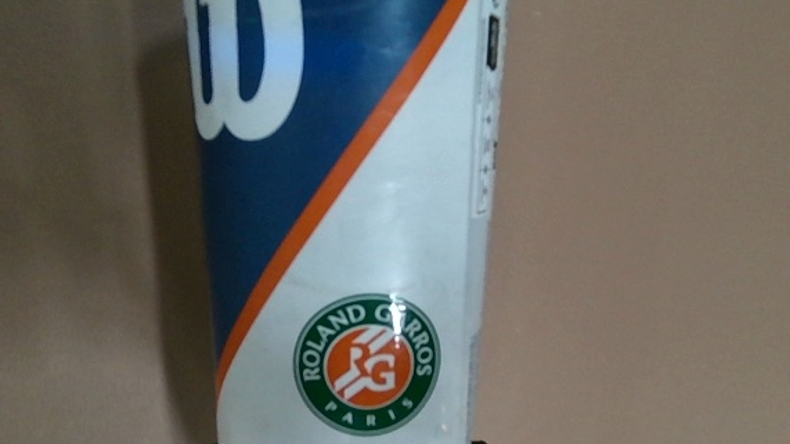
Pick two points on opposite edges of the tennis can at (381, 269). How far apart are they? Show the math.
Physical size ≈ 6.0 cm
Edge pixels: (210, 269), (484, 269)
Apparent size = 484 - 210 = 274 px
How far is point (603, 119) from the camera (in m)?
0.238
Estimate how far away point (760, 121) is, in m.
0.275
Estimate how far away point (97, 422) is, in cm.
19.0
